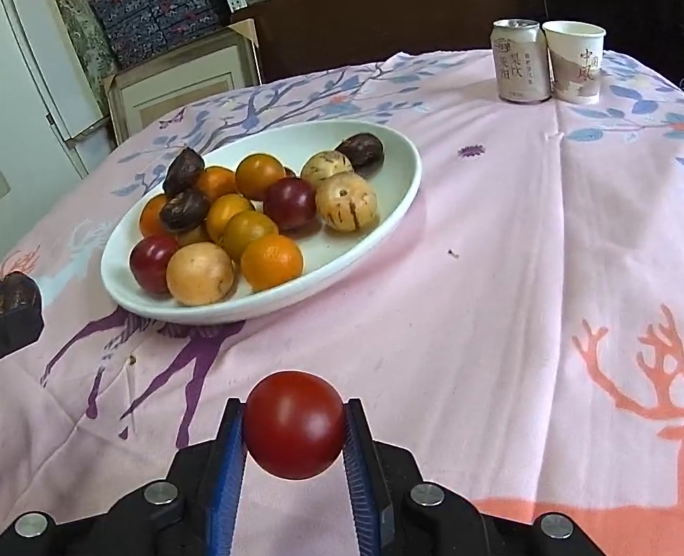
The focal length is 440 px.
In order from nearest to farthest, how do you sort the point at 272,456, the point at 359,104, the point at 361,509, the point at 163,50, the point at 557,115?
the point at 361,509
the point at 272,456
the point at 557,115
the point at 359,104
the point at 163,50

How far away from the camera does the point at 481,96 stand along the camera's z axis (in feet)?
1.521

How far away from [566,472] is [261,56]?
1371mm

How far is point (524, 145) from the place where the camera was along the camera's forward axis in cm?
35.2

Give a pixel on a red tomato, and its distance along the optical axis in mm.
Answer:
(294,425), 105 mm

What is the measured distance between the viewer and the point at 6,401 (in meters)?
0.251

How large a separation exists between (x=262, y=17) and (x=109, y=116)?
0.750m

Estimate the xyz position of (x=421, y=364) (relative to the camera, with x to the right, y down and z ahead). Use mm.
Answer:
(39, 42, 209)

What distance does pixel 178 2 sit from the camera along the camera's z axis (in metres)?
1.236

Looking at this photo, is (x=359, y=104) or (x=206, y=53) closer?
(x=359, y=104)

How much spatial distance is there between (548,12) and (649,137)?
82.3 centimetres

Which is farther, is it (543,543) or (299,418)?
(299,418)

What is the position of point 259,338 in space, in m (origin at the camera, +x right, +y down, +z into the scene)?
(-0.047, 0.035, 0.246)

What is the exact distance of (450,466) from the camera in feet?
0.534

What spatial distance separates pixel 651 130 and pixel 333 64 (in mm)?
1054

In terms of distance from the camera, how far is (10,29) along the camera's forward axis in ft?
3.251

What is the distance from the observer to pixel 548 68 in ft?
1.334

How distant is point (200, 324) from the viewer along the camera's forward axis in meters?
0.243
